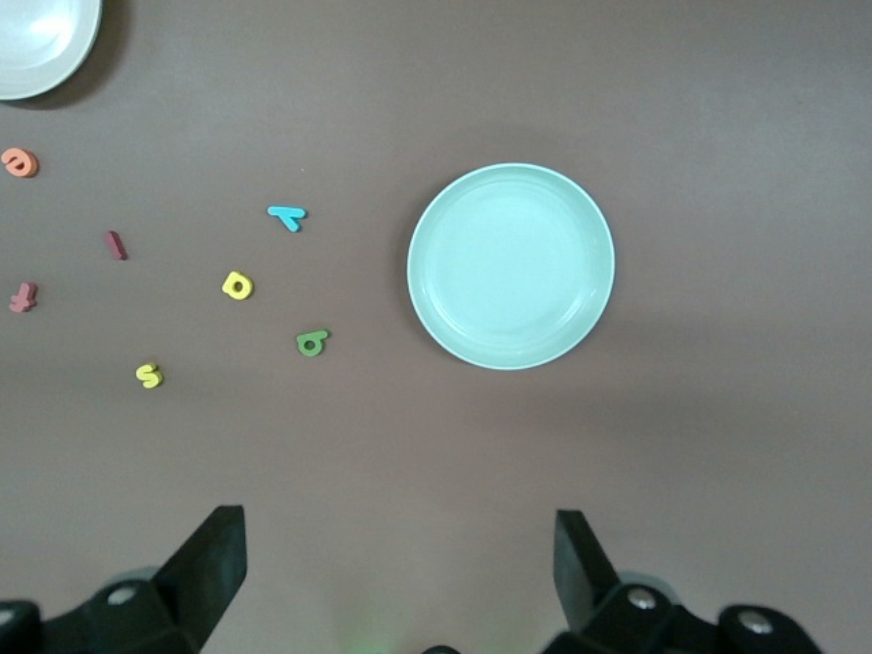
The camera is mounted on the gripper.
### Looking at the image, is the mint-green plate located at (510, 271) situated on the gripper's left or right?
Confirmed: right.

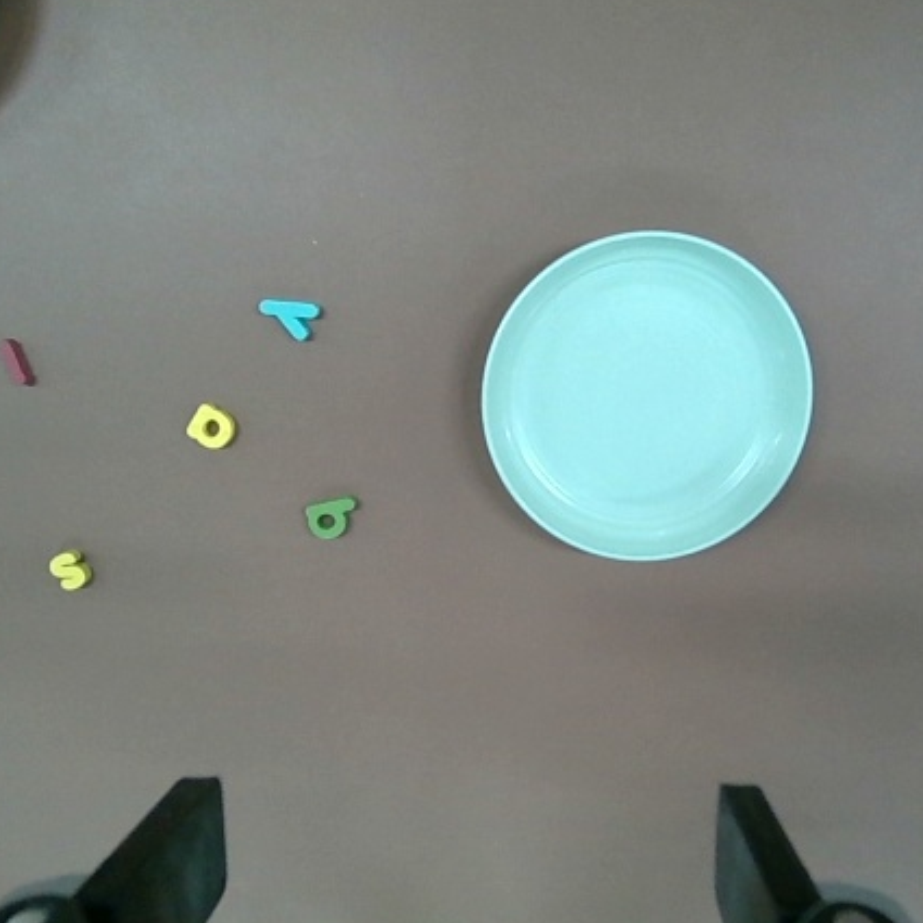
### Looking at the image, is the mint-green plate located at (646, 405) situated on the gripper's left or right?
Confirmed: right.

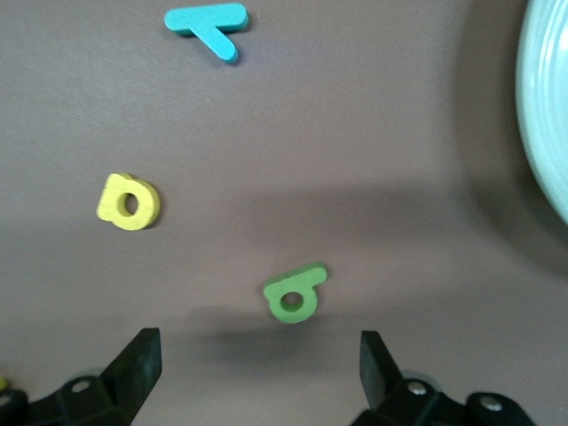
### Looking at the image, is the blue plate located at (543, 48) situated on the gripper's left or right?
Confirmed: right.

